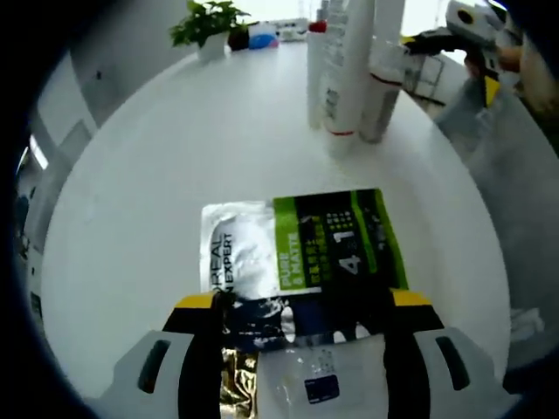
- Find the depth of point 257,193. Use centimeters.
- About 16.0 cm.
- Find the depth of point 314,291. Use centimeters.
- About 11.8 cm.
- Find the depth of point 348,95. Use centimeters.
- About 11.5 cm.
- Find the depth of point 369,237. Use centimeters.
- About 13.6 cm.
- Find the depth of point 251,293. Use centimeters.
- About 11.8 cm.
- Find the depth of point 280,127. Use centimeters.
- About 20.8 cm.
